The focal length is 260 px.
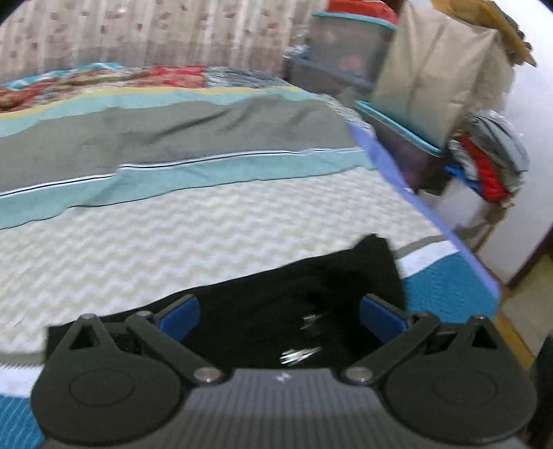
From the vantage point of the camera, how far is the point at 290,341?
0.273 m

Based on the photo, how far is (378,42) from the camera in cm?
76.5

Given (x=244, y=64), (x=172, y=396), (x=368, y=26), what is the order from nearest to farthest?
(x=172, y=396)
(x=368, y=26)
(x=244, y=64)

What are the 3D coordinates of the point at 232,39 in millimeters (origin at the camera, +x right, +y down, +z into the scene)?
(-266, -1022, 1024)

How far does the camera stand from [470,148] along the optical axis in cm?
55.8

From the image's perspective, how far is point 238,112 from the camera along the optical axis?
0.620 metres

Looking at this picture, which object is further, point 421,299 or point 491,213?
point 491,213

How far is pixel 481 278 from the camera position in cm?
46.8

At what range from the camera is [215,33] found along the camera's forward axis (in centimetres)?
96.1

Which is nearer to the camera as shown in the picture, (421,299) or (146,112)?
(421,299)

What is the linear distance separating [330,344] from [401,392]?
0.238 m

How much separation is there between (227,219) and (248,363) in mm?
261

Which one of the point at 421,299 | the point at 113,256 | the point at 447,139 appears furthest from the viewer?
the point at 447,139

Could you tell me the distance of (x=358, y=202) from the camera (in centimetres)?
57.3

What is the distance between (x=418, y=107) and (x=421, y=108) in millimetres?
11

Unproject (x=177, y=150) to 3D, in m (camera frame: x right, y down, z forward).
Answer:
(-0.236, -0.195, 0.519)

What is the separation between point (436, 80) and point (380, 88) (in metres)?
0.226

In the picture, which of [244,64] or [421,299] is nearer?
[421,299]

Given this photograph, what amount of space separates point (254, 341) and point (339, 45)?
49.28 inches

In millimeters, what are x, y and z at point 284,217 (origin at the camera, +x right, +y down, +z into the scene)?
(2, -36, 477)

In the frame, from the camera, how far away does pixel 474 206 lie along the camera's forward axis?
58.4cm

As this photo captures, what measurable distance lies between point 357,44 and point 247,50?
1.947 feet

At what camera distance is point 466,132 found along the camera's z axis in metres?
0.558
